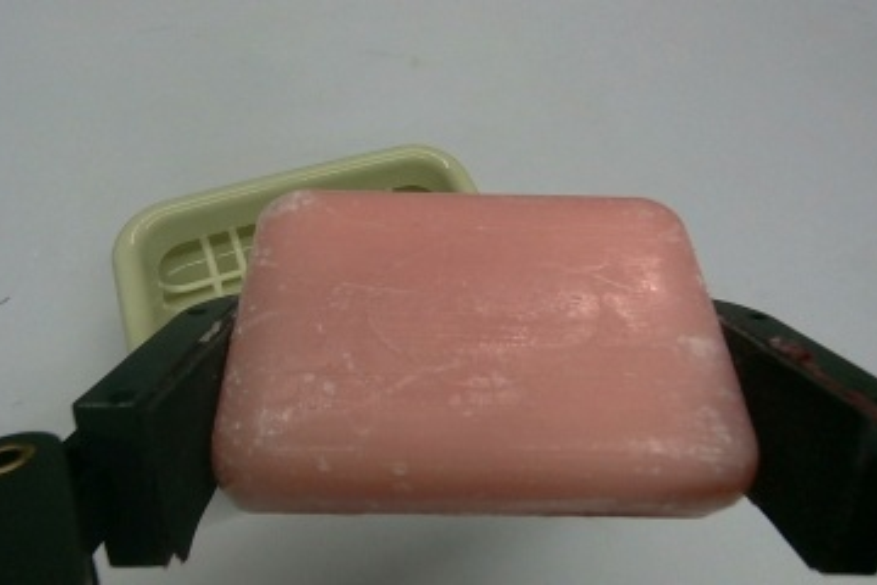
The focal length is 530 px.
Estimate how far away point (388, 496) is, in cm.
6.7
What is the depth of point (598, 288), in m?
0.080
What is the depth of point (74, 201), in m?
0.208
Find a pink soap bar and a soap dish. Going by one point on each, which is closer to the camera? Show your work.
Pink soap bar: at (481, 371), depth ≈ 7.2 cm
Soap dish: at (186, 240), depth ≈ 17.9 cm
Compare the depths: 7.2 < 17.9
Closer: pink soap bar
